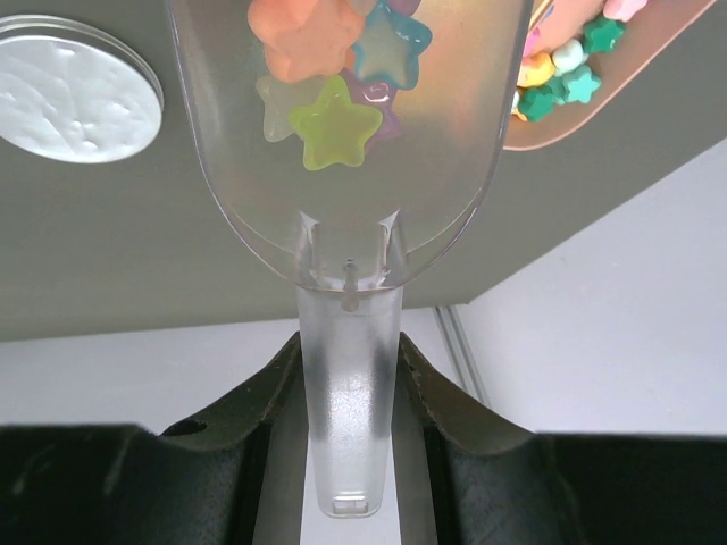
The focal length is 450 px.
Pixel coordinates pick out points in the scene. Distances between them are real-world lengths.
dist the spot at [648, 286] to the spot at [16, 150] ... 25.5 inches
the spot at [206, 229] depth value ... 14.9 inches
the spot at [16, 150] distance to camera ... 10.0 inches
